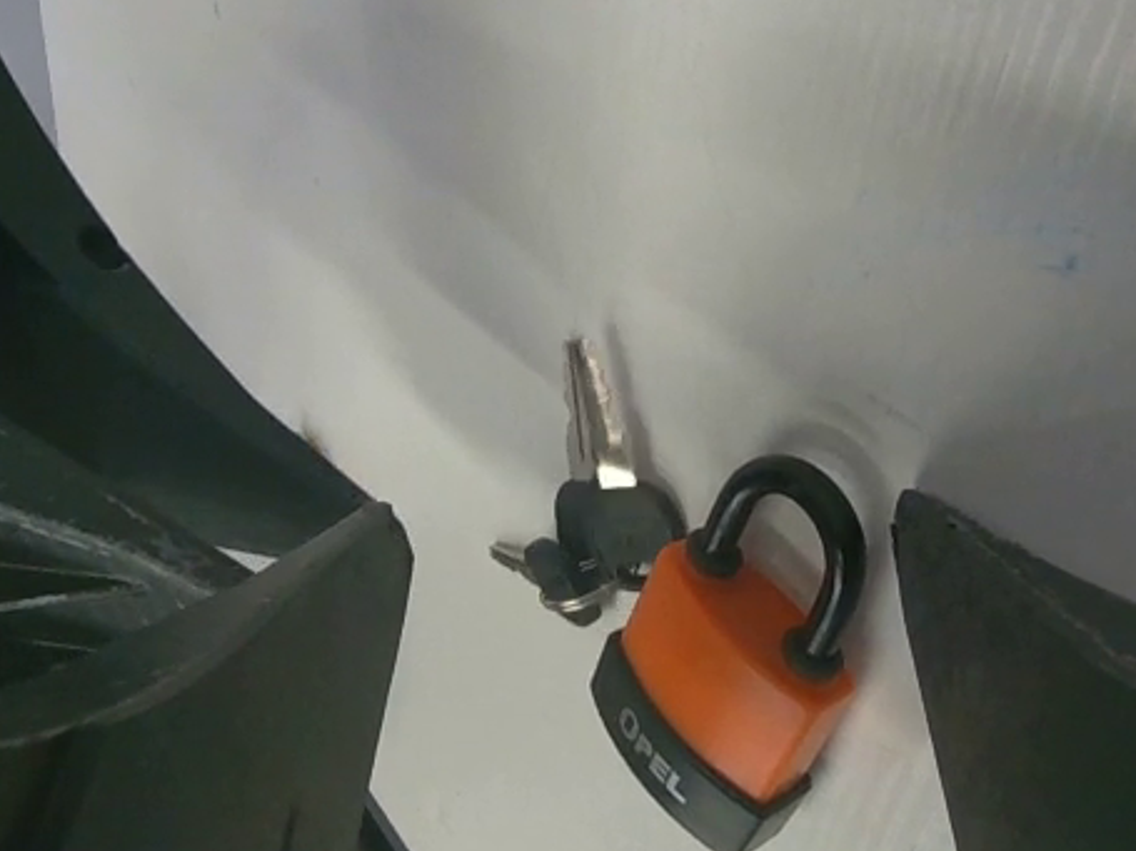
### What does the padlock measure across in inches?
1.6

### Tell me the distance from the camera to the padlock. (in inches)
6.6

